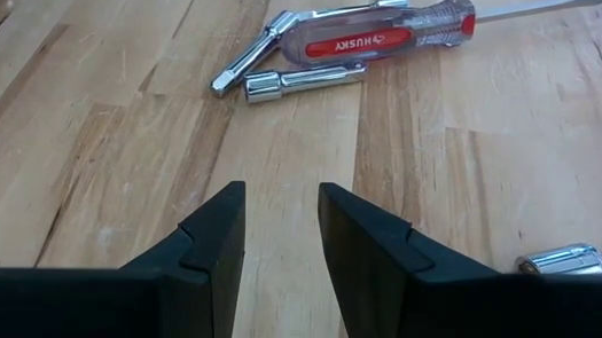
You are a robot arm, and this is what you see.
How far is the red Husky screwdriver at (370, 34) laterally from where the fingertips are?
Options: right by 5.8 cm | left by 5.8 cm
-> right by 5.8 cm
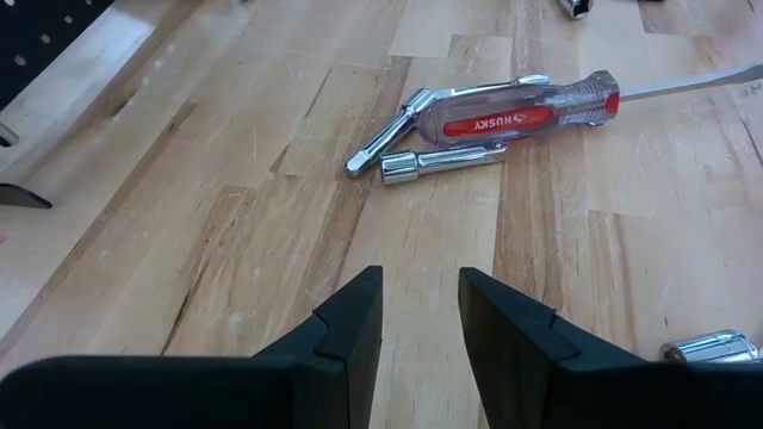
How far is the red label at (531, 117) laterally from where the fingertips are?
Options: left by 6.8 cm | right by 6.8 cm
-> right by 6.8 cm
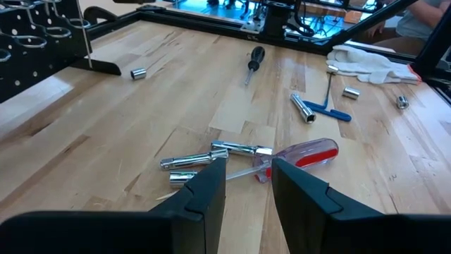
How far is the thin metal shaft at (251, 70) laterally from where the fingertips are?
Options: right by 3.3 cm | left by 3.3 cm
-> right by 3.3 cm
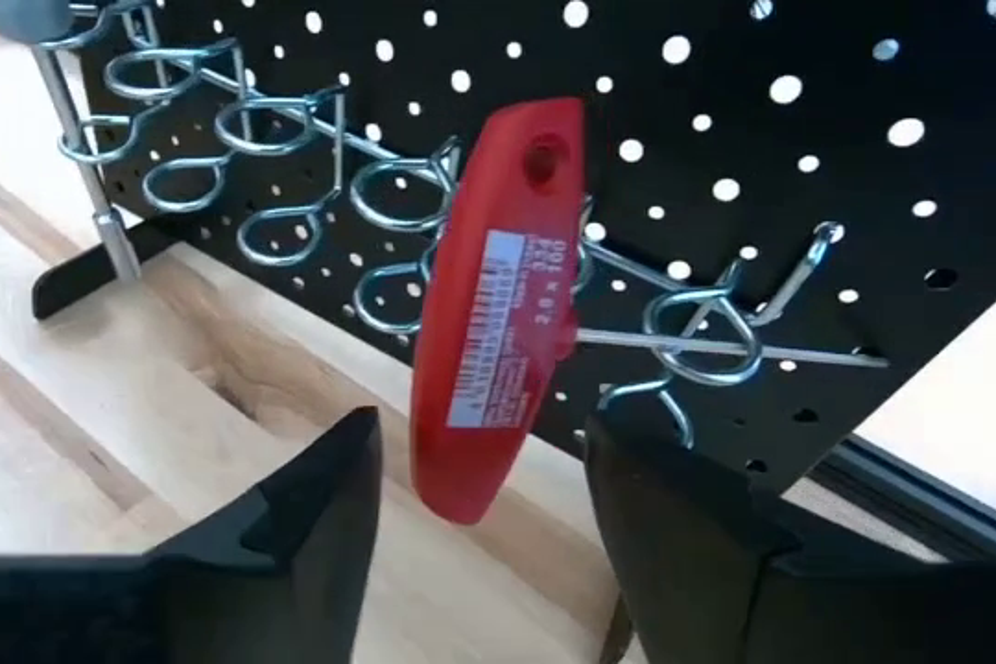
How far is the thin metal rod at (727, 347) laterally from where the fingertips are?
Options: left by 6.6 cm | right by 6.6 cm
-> right by 6.6 cm
